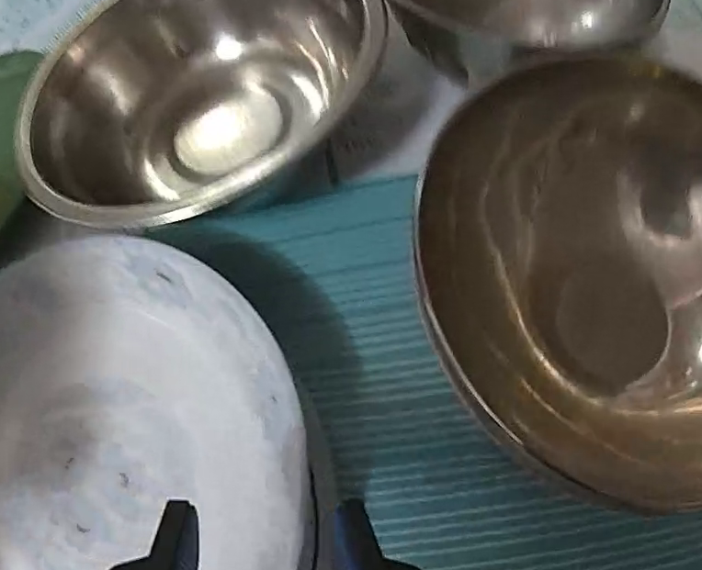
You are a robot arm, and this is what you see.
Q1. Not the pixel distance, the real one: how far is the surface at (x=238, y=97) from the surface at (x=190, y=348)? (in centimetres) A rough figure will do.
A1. ~12 cm

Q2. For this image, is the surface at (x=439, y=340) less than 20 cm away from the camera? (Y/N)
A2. Y

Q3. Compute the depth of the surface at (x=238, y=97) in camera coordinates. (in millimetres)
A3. ~236 mm

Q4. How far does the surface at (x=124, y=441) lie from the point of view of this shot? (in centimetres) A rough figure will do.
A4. ~18 cm

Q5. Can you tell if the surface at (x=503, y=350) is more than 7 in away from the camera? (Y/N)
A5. N

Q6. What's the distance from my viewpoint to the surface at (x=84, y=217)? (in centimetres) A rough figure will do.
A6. ~17 cm

